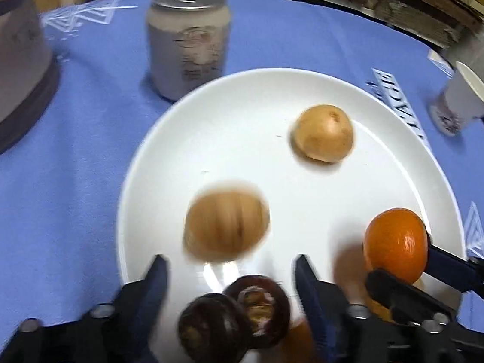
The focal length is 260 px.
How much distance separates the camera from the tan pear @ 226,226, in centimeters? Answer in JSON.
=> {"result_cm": 13.1}
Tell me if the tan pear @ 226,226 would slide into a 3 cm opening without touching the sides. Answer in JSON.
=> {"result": false}
